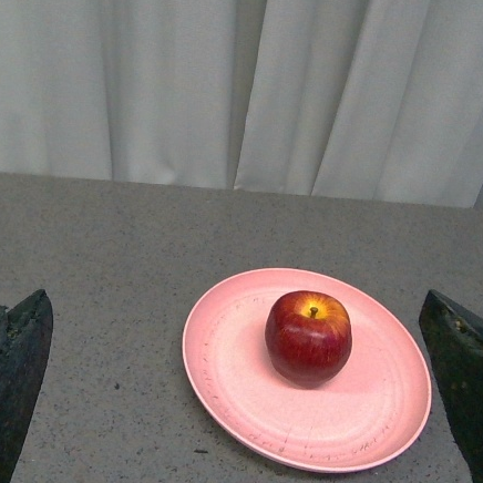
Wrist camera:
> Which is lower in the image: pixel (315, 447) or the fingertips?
pixel (315, 447)
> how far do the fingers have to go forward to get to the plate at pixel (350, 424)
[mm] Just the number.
162
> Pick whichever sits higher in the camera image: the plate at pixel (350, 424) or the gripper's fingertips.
the gripper's fingertips
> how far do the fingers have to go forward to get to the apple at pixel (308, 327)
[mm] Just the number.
203
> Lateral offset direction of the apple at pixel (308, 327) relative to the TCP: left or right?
right
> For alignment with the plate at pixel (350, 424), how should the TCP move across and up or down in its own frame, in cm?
right 12.7, down 27.2
